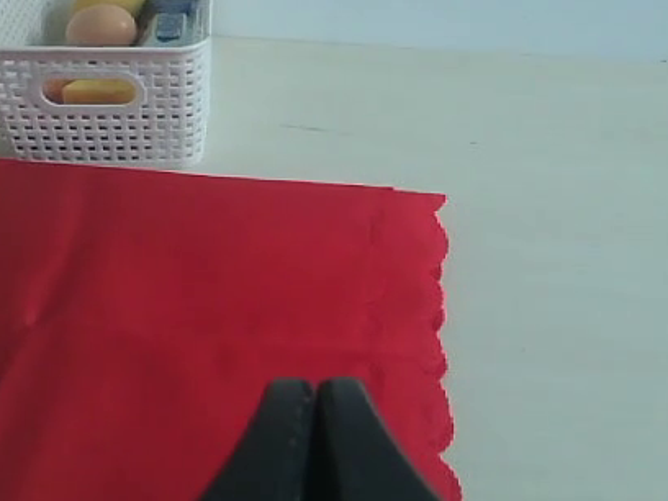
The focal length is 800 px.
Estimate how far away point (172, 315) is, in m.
0.414
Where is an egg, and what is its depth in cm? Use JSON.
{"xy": [95, 25], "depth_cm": 57.8}
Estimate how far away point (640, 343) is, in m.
0.414
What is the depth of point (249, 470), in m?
0.089
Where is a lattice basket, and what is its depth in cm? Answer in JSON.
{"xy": [9, 31], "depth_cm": 55.8}
